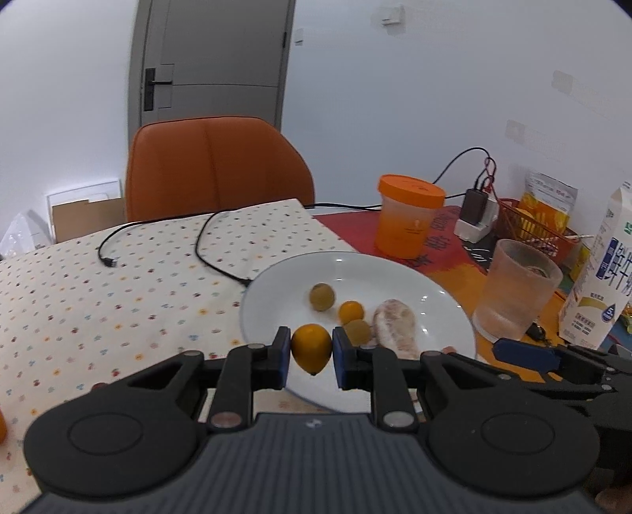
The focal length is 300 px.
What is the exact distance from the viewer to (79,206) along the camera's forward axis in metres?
1.160

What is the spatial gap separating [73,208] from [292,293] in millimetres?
1538

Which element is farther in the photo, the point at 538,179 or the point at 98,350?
the point at 538,179

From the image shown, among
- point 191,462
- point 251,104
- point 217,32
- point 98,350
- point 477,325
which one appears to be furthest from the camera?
point 251,104

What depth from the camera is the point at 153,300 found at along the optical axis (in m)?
0.278

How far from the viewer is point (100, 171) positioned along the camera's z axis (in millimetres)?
1215

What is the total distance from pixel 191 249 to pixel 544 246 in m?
0.647

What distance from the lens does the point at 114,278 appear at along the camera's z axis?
29.6cm

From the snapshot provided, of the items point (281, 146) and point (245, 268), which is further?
point (281, 146)

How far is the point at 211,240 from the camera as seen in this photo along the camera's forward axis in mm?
405

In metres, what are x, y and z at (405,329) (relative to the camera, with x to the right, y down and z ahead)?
(0.086, 0.061, 0.260)

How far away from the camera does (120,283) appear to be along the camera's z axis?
0.956 ft

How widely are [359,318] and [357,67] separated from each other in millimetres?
1133

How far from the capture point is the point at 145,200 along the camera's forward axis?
1.471 ft

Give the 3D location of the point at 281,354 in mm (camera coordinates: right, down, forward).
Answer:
(-12, 34, 106)

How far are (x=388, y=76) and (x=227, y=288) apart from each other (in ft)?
3.220

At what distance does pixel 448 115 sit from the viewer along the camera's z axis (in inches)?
29.04

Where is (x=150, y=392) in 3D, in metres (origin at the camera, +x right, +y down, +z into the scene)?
(-0.043, 0.034, 0.064)

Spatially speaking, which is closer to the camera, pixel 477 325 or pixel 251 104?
pixel 477 325

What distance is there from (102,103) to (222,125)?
1.080 m

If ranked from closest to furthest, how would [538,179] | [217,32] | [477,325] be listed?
[477,325], [538,179], [217,32]

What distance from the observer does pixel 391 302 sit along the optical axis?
0.936 ft

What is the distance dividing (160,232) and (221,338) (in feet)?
0.790
